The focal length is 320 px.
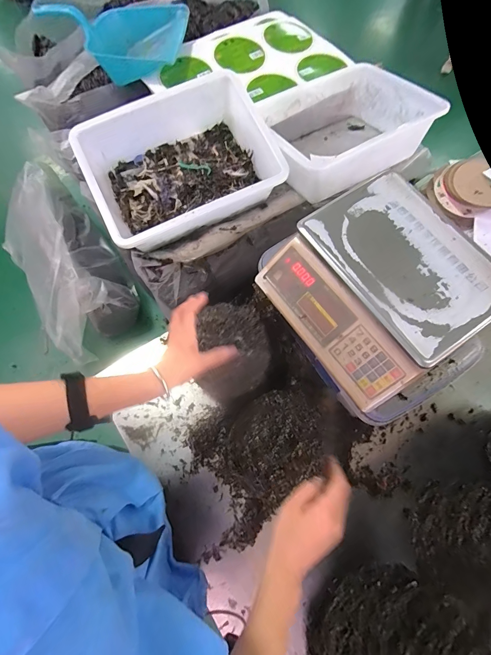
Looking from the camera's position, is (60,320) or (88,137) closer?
(88,137)

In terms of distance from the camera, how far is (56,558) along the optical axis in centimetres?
20.5

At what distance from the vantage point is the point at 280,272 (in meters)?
0.60

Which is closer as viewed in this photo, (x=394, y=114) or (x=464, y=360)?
(x=464, y=360)

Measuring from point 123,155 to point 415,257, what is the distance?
626mm

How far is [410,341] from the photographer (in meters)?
0.50

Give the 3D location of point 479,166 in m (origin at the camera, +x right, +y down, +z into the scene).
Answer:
(0.527, -0.363, 0.729)

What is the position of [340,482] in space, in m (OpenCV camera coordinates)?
(0.124, 0.203, 0.425)

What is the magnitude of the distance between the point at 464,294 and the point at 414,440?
1.208ft

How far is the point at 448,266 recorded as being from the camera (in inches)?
21.16

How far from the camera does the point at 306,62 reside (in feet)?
2.75

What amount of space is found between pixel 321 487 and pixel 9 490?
0.35m

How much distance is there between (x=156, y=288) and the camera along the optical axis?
0.65 meters

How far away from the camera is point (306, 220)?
1.864ft

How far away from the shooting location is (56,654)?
0.568 ft

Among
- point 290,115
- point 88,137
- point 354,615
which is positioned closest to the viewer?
point 354,615

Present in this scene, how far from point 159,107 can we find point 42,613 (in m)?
0.75

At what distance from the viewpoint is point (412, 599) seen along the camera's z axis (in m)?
0.43

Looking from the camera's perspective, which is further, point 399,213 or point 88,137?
point 88,137

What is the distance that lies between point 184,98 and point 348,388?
64.2 cm

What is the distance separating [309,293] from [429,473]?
0.48 m

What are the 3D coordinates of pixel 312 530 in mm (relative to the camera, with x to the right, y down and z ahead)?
(82, 247, 396)

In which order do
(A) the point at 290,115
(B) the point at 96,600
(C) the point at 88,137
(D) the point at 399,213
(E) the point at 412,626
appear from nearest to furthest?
(B) the point at 96,600, (E) the point at 412,626, (D) the point at 399,213, (C) the point at 88,137, (A) the point at 290,115
